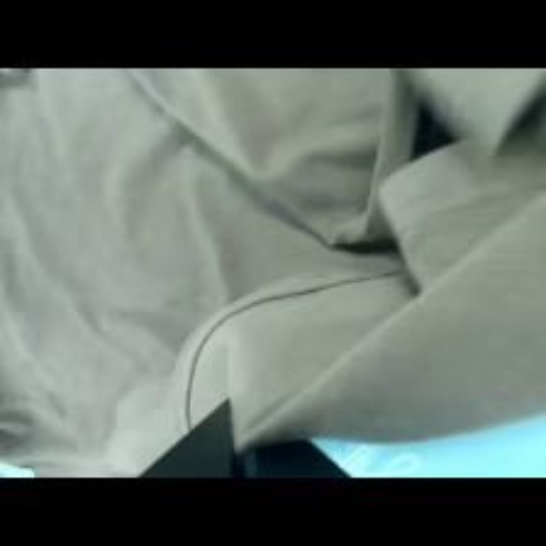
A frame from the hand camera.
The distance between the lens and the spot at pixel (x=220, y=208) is 31.7 centimeters.
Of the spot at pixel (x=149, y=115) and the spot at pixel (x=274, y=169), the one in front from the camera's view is the spot at pixel (x=274, y=169).
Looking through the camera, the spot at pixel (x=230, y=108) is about 29.5 centimeters away.
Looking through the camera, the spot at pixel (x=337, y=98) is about 25.8 centimeters away.
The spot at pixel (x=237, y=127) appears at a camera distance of 29.4 centimeters.
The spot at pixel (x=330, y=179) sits 27.0 centimeters from the camera.
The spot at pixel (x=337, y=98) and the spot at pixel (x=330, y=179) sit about 3.6 centimeters from each other.
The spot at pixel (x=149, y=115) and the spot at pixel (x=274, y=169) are 9.7 centimeters apart.
